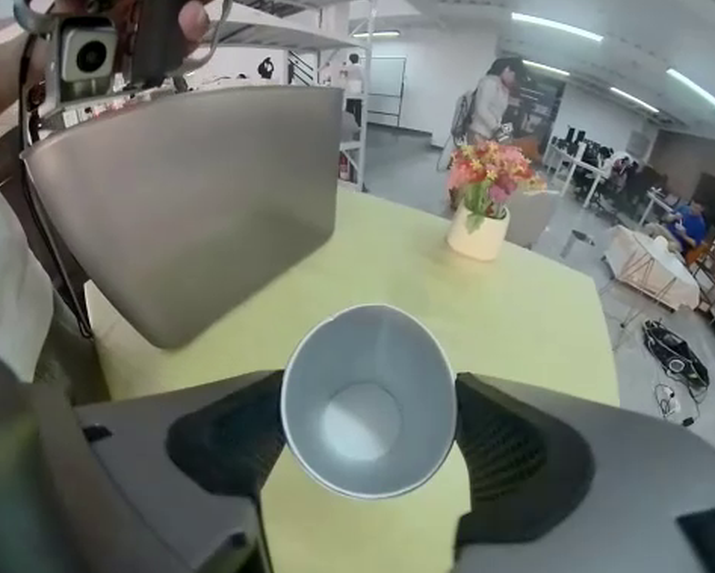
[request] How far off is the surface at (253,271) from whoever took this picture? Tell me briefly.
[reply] Maybe 28.2 cm.
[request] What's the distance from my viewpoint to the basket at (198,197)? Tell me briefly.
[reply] 17.8 cm, roughly.
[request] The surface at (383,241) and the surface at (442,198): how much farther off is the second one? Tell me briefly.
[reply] Roughly 226.2 cm.
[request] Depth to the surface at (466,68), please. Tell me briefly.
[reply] 346.4 cm.
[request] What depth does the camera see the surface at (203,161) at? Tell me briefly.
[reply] 16.3 cm or so.
